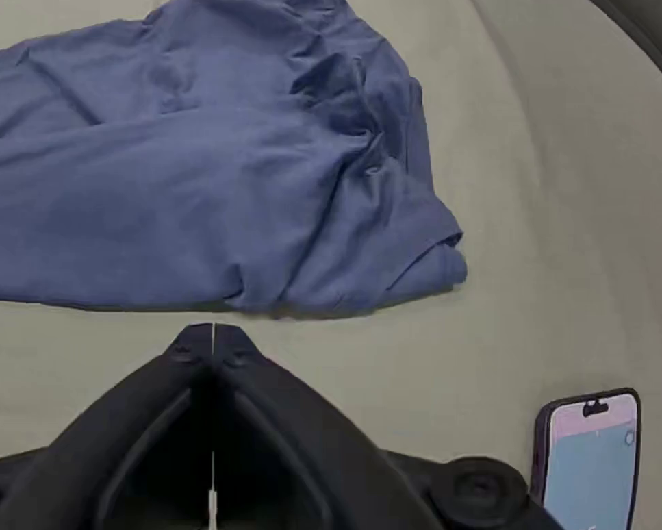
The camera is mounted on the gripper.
Input: Is the separation between the point at column 471, row 377 and the camera under 17 centimetres?
Output: No.
Input: Has the point at column 512, row 77 got more than 20 centimetres of space between it and the camera?
Output: Yes.
Input: The point at column 114, row 111 nearer to the lens than the point at column 489, row 379?
Output: No.
Input: Depth to the point at column 490, row 297, please.
Output: It's 23.5 centimetres away.
Input: Give me the range from the camera to the point at column 534, row 56.
Output: Its depth is about 34.1 centimetres.
Input: Estimate the distance from the camera to the point at column 412, row 95.
Output: Close to 28.5 centimetres.
